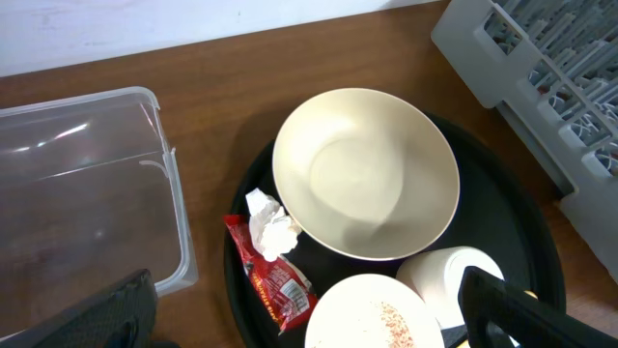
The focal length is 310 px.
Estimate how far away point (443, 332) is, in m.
0.316
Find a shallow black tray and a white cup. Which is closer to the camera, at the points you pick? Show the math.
Shallow black tray: pixel (498, 225), depth ≈ 37.5 cm
White cup: pixel (430, 272), depth ≈ 27.7 cm
Depths: 27.7 < 37.5
Answer: white cup
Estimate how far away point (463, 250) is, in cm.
27.0
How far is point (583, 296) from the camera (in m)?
0.353
